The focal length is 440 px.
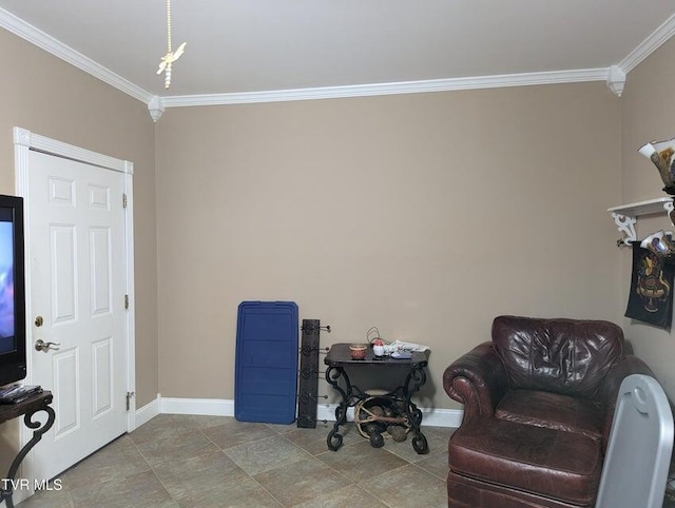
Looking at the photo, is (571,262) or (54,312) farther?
(571,262)

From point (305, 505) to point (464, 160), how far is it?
2.69 metres

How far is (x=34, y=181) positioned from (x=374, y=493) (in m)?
2.74

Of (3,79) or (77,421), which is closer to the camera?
(3,79)

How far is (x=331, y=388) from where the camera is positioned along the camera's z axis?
3689 millimetres

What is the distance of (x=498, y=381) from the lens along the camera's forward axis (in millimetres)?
2828

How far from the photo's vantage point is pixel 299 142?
146 inches

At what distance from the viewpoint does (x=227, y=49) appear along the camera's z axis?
2.88 m

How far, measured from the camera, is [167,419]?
3.73m

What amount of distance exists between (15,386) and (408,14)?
2.88 m

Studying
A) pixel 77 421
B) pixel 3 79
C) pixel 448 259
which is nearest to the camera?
pixel 3 79

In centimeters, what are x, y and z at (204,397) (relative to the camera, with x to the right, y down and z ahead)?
(-117, 126, 384)

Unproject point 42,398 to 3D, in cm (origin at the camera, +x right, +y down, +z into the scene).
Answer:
(-146, 72, 218)

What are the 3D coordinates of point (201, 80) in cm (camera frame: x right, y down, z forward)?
(-105, -135, 341)

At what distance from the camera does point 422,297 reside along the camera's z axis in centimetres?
358

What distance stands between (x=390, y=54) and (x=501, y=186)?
52.6 inches

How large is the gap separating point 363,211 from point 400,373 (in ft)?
4.47

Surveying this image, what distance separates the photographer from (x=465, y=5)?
238 centimetres

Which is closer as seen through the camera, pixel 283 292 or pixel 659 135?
pixel 659 135

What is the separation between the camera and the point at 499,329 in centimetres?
314

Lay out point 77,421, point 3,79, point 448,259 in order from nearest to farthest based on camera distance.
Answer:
point 3,79 → point 77,421 → point 448,259

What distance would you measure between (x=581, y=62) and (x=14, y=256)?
3775mm

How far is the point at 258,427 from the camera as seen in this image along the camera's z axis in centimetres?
358
